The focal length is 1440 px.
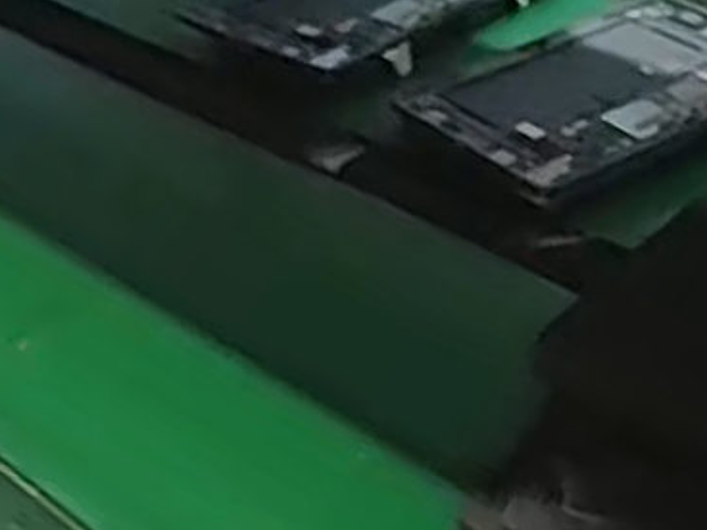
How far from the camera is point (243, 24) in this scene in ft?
3.977

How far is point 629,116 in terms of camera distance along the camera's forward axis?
0.979 metres

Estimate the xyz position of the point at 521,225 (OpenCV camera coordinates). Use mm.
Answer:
(108, -25, 916)

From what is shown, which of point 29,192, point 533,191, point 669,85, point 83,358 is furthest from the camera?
point 29,192

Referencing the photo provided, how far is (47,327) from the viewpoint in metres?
0.859

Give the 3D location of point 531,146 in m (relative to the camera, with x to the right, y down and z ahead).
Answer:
(0.119, -0.080, 0.960)

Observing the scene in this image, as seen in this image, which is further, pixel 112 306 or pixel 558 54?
pixel 558 54

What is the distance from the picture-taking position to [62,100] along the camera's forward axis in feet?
4.867

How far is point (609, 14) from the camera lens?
112.0 centimetres

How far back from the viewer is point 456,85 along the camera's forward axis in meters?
1.051

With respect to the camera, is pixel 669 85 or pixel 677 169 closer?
pixel 677 169

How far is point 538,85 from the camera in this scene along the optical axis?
1034mm

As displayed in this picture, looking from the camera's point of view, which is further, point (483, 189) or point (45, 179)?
point (45, 179)

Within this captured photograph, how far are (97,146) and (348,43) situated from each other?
1.294 ft

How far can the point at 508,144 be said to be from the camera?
964 mm

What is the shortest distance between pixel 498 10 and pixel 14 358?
22.06 inches

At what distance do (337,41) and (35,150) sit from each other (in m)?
0.464

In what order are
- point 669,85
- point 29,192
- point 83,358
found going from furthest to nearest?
1. point 29,192
2. point 669,85
3. point 83,358

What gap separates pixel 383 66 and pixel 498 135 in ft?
0.556

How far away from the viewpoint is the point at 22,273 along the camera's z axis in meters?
0.882

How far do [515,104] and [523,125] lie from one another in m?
0.037

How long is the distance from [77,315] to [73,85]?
2.190ft

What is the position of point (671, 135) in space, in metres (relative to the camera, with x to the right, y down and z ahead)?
(0.213, -0.087, 0.951)
